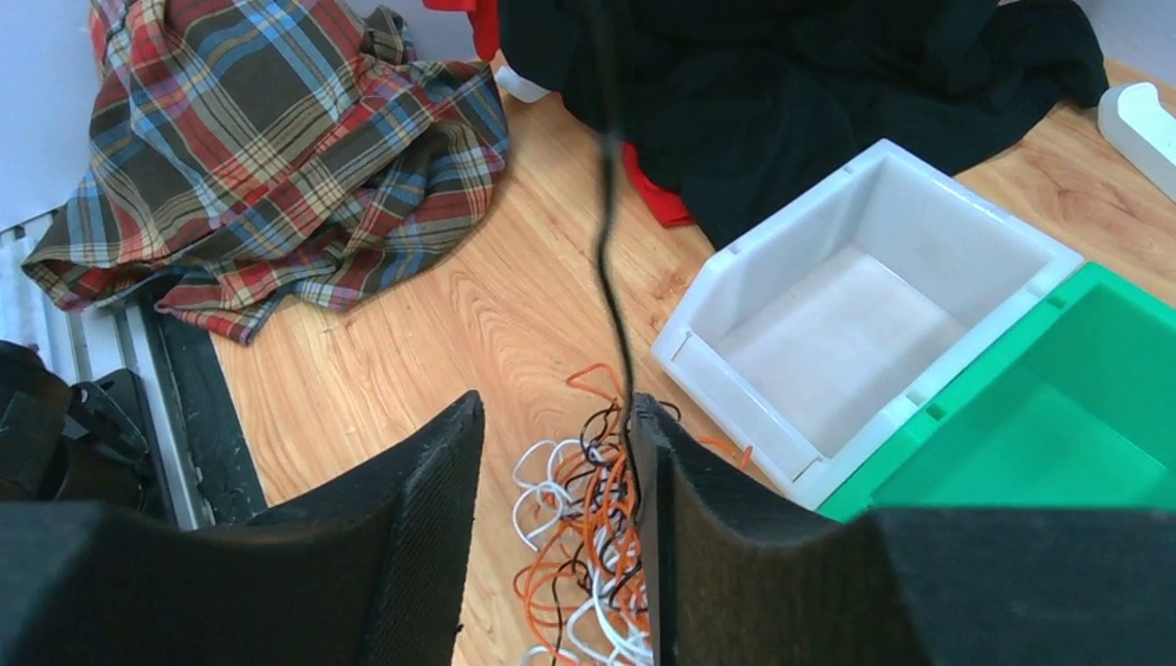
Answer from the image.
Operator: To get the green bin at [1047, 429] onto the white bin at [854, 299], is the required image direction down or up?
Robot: up
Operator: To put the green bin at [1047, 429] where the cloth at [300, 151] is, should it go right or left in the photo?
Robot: left
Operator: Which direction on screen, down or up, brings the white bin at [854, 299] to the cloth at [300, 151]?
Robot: up
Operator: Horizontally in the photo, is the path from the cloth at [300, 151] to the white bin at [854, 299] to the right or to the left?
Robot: right
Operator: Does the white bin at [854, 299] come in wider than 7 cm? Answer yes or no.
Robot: Yes
